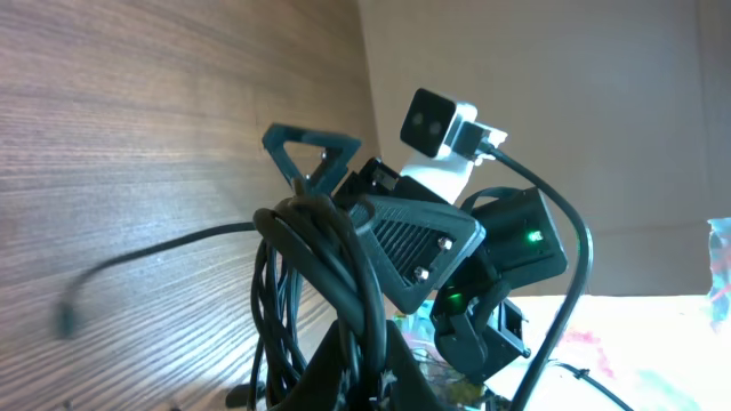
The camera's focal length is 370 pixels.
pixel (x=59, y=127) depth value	286 mm
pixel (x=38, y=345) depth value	261 mm
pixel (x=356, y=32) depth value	871 mm
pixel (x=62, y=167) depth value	285 mm
